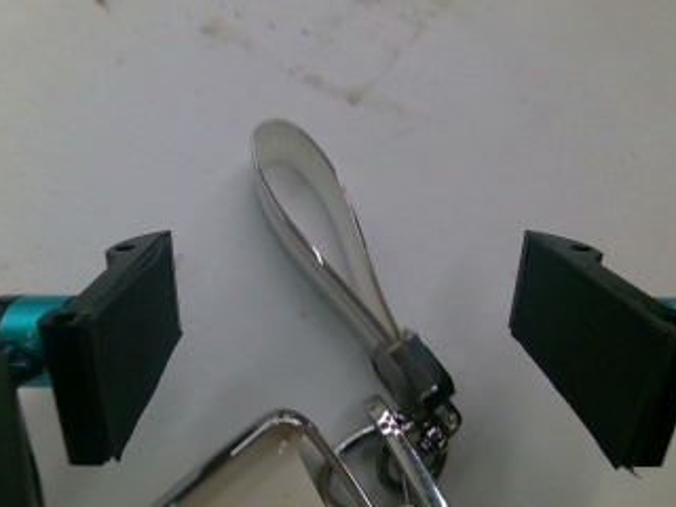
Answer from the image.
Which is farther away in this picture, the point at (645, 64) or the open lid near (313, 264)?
I can't see the open lid here.
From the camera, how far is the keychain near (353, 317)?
0.119 meters
